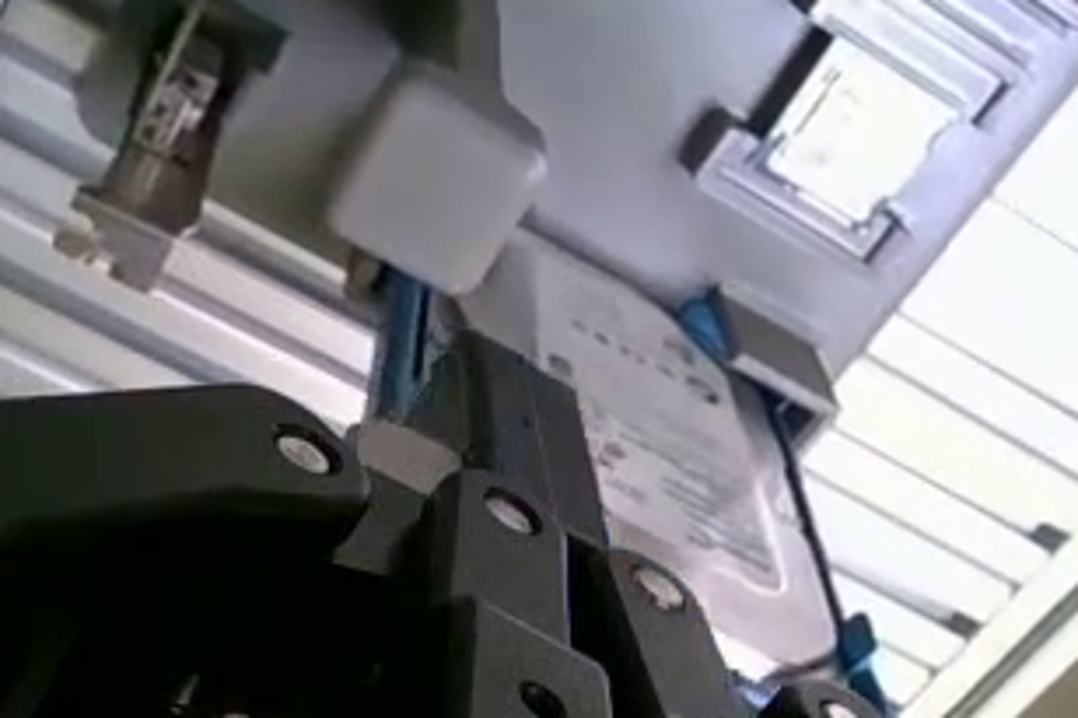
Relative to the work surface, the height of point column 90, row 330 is 0 mm.
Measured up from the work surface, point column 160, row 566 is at 273 mm.
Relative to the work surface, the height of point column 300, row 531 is 265 mm.
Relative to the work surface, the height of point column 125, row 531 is 275 mm.
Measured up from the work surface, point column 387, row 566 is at 261 mm.
